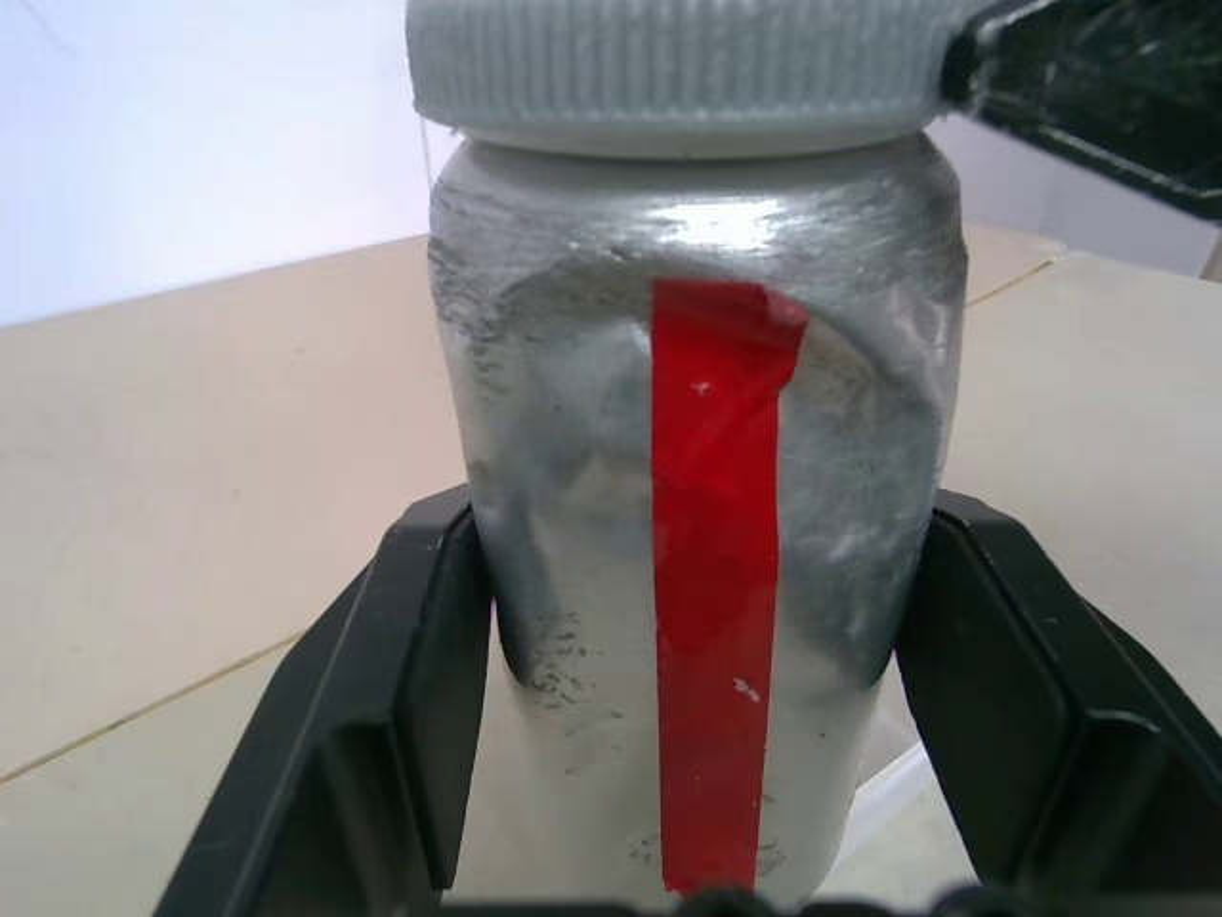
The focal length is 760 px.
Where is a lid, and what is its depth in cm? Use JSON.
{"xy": [596, 77], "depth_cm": 5.4}
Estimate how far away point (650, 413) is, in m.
0.06
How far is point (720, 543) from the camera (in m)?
0.07
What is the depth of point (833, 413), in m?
0.06
